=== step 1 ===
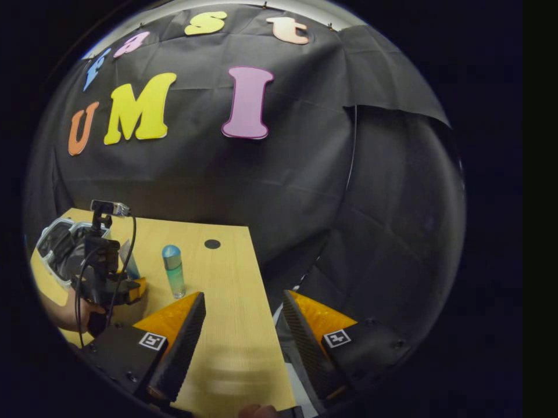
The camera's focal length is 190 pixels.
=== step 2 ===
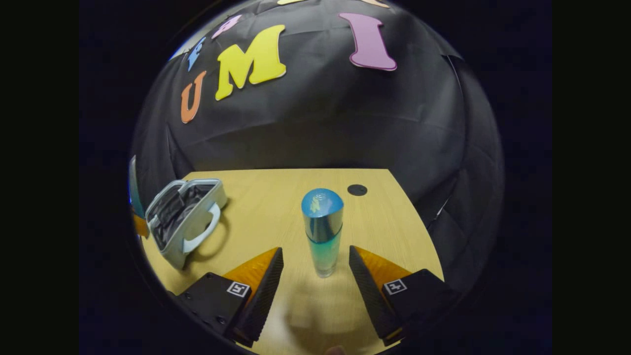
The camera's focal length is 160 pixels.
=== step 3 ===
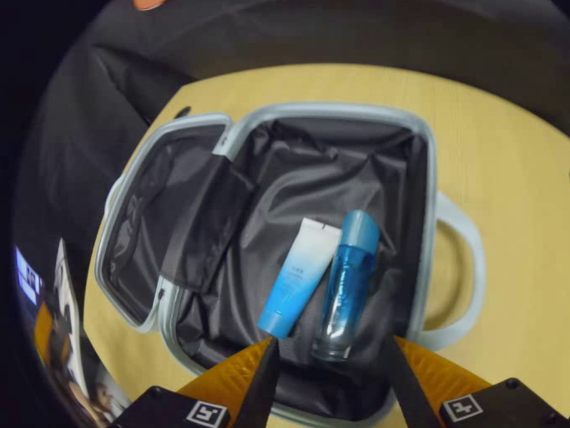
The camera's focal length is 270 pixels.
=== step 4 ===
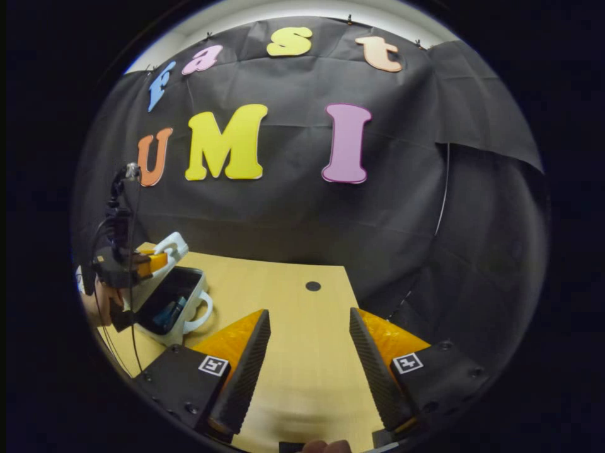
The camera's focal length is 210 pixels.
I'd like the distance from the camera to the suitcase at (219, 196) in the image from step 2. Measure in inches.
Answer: 15.4
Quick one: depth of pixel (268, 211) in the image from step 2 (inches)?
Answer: 15.8
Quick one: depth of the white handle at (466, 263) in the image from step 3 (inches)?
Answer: 10.6
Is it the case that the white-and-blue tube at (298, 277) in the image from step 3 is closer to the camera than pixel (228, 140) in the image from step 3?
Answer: yes
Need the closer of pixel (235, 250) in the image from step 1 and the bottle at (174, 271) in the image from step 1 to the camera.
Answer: bottle at (174, 271) in the image from step 1
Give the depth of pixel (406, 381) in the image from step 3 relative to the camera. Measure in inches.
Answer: 3.5
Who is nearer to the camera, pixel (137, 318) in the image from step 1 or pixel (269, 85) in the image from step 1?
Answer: pixel (137, 318) in the image from step 1
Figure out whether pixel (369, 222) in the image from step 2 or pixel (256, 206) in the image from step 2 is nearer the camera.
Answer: pixel (369, 222) in the image from step 2
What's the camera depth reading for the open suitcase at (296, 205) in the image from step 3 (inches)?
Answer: 11.9
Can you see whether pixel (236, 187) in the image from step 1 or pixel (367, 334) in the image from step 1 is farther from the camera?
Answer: pixel (236, 187) in the image from step 1
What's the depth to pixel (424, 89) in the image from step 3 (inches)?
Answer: 17.0
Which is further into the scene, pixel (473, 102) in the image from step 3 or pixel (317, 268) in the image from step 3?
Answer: pixel (473, 102) in the image from step 3
